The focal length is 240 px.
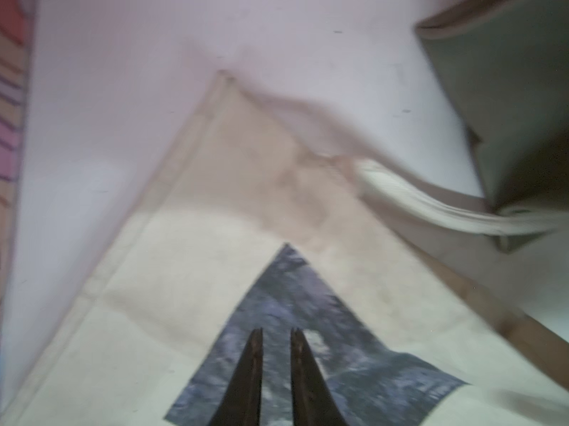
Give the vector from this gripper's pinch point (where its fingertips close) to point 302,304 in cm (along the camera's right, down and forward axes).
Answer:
(1.7, 1.3, 8.0)

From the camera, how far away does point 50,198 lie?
18.6cm

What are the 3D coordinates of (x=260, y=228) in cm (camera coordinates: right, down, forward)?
(-1.7, 1.0, 16.7)

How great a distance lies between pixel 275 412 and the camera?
0.19 metres

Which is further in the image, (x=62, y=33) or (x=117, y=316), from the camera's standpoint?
(x=62, y=33)

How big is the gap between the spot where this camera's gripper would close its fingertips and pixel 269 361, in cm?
10.4

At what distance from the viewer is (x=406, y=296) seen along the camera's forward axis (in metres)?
0.16

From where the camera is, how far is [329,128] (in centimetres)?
19.5

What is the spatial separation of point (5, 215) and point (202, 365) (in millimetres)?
196

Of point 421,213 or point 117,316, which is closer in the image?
point 117,316

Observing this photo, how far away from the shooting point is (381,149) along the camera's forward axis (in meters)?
0.20

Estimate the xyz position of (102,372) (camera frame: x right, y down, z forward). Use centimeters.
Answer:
(-13.0, 10.6, 16.6)

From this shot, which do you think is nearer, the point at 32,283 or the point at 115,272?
the point at 115,272

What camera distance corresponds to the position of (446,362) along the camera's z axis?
0.531 ft

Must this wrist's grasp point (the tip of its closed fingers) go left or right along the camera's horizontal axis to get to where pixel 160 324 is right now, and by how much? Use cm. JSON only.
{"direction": "left", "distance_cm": 8.6}

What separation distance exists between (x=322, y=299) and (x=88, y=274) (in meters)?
0.19

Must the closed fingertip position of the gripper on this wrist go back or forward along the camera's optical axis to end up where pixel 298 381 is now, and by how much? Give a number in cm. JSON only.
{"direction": "back", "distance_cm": 2.8}

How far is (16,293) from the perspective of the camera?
0.609 feet

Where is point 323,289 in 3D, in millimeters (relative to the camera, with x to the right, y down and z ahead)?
(27, 51, 172)

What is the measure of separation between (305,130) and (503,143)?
149mm

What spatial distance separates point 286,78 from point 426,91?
0.12 metres

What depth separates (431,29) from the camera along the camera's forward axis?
0.19 metres

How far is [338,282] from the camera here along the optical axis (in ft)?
0.55

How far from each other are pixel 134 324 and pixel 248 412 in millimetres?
144

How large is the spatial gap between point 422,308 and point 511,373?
63 mm
